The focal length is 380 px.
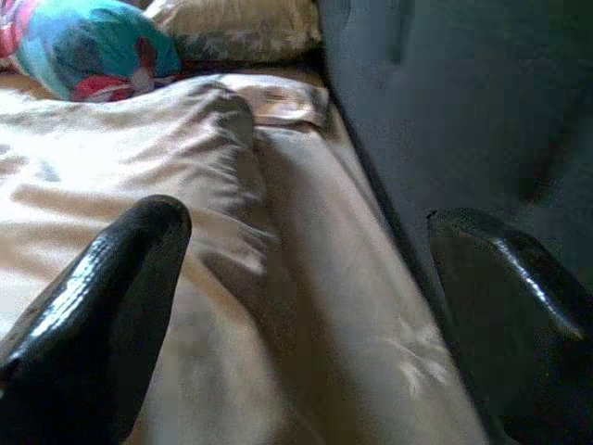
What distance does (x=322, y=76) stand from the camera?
0.81 meters

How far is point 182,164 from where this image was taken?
367 millimetres

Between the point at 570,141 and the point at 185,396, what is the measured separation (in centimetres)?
24.0

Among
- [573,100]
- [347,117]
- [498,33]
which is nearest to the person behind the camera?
[573,100]

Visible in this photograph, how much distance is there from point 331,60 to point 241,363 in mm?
644

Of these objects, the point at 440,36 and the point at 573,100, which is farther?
the point at 440,36

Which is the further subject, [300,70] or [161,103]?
[300,70]

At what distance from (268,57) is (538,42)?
0.70m

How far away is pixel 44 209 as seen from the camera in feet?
1.09

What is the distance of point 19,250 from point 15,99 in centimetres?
69.7

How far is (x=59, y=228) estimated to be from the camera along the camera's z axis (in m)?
0.30

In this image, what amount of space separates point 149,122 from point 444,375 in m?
0.43

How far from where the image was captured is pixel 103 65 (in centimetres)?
60.6

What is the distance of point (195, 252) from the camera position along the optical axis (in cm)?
25.6

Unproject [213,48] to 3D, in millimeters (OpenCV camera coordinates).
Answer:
(-178, -365, 800)

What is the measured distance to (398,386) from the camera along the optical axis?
0.32 metres

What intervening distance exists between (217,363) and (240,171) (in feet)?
0.75

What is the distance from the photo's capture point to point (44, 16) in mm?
638

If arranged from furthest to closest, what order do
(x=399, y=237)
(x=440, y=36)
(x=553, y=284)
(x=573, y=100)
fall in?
(x=399, y=237) > (x=440, y=36) > (x=573, y=100) > (x=553, y=284)

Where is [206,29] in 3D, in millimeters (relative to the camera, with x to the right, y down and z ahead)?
(-188, -394, 773)

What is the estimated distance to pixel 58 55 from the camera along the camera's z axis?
604 millimetres

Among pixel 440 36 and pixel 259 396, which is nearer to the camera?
pixel 259 396

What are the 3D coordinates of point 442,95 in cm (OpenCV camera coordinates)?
(12.4, -10.3, 31.2)
